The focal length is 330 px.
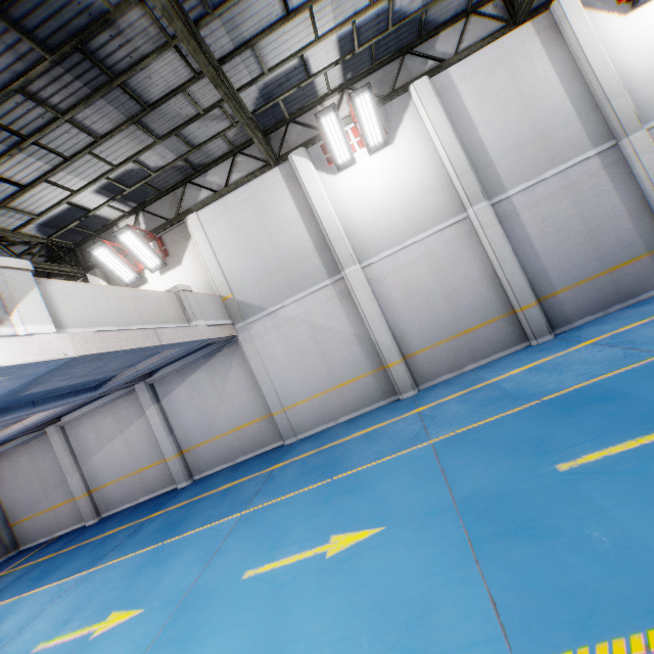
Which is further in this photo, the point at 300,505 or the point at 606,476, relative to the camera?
the point at 300,505

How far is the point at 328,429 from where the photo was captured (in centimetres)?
986

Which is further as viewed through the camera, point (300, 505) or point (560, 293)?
point (560, 293)

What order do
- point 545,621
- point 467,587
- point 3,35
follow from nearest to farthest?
point 545,621, point 467,587, point 3,35

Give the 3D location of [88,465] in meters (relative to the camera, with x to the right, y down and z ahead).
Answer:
(-8.63, 5.01, 11.83)

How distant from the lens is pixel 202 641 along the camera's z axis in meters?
3.62

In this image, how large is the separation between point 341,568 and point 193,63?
31.9ft

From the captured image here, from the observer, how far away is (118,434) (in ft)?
38.0

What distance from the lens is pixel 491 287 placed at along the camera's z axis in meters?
9.19

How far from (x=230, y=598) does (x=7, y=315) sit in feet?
15.3

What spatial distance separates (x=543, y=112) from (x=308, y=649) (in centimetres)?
1208

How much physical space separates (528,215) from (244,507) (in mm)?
10193

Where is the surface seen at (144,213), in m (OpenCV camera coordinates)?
(-6.11, -3.82, 10.95)

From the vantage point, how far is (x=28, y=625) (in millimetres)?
5945

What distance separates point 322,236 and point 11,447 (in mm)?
13812

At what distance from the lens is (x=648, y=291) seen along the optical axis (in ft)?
28.1

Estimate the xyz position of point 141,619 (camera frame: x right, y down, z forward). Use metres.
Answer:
(-2.58, 4.07, 4.55)

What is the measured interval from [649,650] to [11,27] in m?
10.2

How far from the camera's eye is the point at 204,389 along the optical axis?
36.0 feet

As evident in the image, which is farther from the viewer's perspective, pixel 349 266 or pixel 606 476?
pixel 349 266

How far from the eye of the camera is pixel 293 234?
10.1 meters

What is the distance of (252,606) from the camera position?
381 centimetres

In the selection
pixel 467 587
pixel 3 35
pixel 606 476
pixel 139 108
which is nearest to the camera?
pixel 467 587
